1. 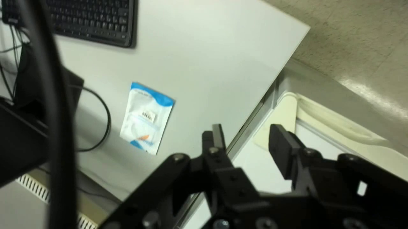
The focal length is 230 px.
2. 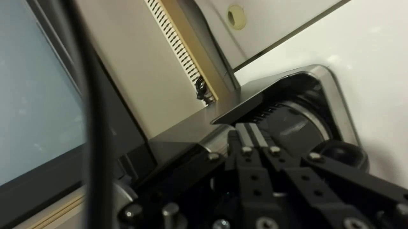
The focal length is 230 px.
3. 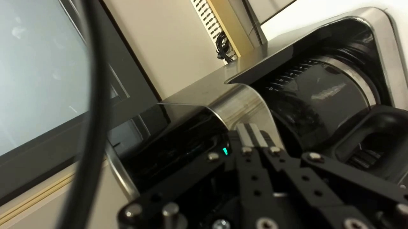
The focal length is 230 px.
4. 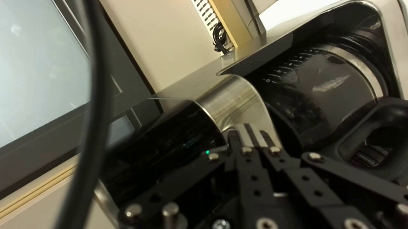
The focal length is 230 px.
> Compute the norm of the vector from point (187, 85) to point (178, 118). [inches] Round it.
~4 inches
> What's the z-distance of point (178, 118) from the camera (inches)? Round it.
~7 inches
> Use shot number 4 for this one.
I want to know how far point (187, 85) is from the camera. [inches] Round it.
~10 inches
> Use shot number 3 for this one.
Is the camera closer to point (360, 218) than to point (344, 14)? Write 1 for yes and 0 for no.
1
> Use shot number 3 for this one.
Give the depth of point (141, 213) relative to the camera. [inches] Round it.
~3 inches
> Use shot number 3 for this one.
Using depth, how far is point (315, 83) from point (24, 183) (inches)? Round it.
~20 inches
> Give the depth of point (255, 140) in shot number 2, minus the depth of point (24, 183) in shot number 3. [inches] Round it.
-11 inches
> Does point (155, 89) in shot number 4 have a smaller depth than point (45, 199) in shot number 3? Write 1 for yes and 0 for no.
0
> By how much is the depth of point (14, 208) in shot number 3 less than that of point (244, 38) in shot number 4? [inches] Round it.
7 inches
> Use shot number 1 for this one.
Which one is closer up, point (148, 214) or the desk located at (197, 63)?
point (148, 214)
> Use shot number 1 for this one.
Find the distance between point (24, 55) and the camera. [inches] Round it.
~24 inches
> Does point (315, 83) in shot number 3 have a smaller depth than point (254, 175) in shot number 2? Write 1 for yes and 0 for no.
0
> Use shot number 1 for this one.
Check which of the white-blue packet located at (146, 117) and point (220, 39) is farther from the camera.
the white-blue packet located at (146, 117)
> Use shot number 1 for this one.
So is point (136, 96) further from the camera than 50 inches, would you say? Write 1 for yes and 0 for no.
0
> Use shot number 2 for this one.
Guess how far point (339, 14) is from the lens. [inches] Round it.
~14 inches
